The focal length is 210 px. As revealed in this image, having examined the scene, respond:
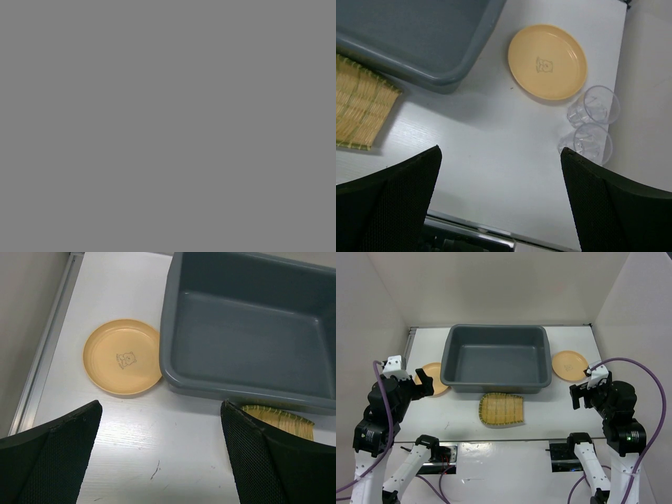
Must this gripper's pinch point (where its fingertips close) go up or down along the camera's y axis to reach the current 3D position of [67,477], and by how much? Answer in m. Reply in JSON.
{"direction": "down", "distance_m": 0.031}

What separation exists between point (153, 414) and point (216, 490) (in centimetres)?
20.9

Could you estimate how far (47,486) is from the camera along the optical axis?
0.083 m

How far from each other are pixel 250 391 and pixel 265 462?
12.43 inches

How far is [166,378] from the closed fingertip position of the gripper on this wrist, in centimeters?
20.6

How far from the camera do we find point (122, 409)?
1.516ft

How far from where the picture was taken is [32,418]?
434 millimetres

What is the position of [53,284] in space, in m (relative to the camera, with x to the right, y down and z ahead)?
(-0.312, -0.261, 0.557)

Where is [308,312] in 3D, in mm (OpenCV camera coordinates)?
(431, -207, 626)

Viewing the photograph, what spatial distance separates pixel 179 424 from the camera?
468mm

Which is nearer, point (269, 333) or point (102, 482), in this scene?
point (102, 482)

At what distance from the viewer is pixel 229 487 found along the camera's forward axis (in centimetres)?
43.7

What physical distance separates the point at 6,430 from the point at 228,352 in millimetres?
545

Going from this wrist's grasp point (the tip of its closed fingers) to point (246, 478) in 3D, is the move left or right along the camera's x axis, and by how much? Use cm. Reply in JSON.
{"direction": "right", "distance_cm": 4.4}

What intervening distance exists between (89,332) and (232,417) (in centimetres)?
48.3

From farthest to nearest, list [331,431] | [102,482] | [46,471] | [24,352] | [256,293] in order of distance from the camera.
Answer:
[256,293], [331,431], [24,352], [102,482], [46,471]

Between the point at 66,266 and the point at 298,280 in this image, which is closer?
the point at 298,280

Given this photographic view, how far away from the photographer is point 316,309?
61.8cm

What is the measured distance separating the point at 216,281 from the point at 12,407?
1.921ft

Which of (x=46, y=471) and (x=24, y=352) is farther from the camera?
(x=24, y=352)

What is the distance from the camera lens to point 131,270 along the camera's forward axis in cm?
60.7

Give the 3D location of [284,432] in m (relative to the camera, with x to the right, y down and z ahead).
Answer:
(0.049, 0.022, 0.086)

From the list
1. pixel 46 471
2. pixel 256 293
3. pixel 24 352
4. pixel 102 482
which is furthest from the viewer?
pixel 256 293

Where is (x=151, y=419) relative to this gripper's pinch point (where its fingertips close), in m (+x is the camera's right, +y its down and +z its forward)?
(-0.031, 0.073, 0.314)

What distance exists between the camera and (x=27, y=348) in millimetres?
482

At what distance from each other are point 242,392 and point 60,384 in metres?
0.389

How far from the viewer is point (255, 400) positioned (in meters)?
0.435
